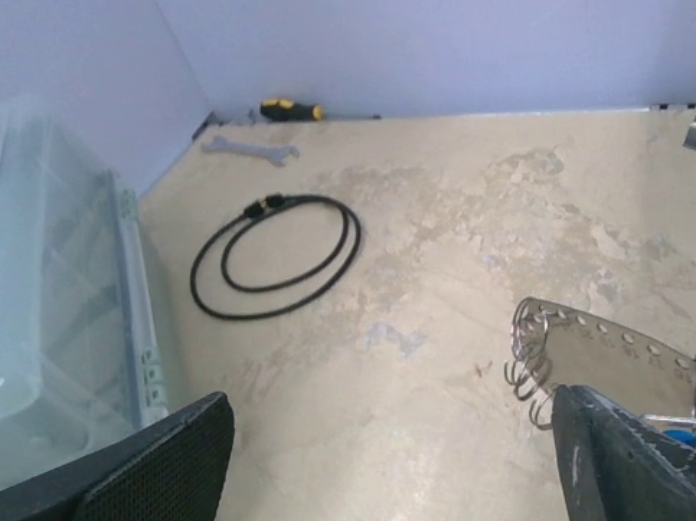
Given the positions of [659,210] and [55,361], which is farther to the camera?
[659,210]

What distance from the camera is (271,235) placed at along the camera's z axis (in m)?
0.699

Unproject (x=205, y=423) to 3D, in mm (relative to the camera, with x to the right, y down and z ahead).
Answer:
(-29, 34, 131)

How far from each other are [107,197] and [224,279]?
134 mm

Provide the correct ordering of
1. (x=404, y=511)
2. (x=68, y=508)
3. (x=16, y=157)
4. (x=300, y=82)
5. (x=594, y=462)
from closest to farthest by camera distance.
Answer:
(x=68, y=508) < (x=594, y=462) < (x=404, y=511) < (x=16, y=157) < (x=300, y=82)

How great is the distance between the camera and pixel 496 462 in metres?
0.410

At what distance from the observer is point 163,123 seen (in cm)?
93.9

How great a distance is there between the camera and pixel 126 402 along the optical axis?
1.299 feet

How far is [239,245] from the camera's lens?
0.703m

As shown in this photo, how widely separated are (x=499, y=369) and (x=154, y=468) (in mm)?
392

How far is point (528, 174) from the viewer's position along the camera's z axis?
63.2 cm

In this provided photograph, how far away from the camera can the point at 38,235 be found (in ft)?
1.395

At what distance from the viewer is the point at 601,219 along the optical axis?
54.8cm

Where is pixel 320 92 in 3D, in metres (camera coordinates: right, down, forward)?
(-0.035, -0.235, 0.898)

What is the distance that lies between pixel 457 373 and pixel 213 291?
291 millimetres

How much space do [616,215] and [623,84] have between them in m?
0.226

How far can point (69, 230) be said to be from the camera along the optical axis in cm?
47.5

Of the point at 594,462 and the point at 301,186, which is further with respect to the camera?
the point at 301,186

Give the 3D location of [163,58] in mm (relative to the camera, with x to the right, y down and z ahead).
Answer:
(-254, -282, 926)

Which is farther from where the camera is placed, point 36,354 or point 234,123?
point 234,123

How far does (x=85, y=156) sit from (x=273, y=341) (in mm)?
252

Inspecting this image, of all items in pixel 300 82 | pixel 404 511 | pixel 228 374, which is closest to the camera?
pixel 404 511

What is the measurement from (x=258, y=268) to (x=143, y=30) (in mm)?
433
